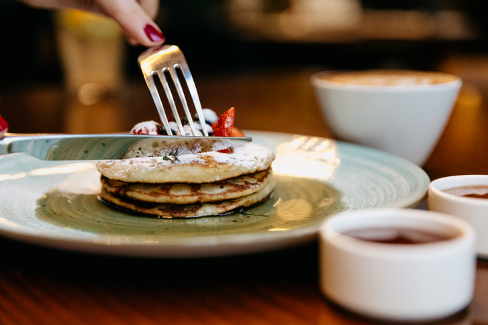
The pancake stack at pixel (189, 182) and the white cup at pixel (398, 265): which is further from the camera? the pancake stack
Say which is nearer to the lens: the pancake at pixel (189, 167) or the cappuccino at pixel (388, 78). the pancake
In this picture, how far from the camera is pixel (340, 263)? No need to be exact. 0.30 meters
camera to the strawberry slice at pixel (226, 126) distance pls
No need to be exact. 0.45 meters
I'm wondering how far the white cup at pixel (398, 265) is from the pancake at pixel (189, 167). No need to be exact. 0.17 meters
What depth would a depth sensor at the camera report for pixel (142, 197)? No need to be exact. 0.42 meters
